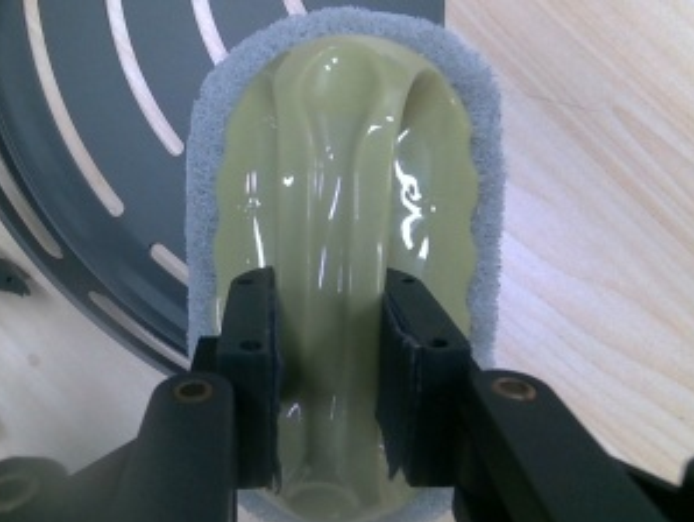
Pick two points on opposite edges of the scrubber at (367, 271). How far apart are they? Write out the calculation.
True span ≈ 7.8 cm
Opposite edges: (189, 271), (497, 271)
Span in the image = 497 - 189 = 308 px
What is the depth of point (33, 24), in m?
0.24
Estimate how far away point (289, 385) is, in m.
0.10
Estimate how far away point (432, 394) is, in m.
0.08
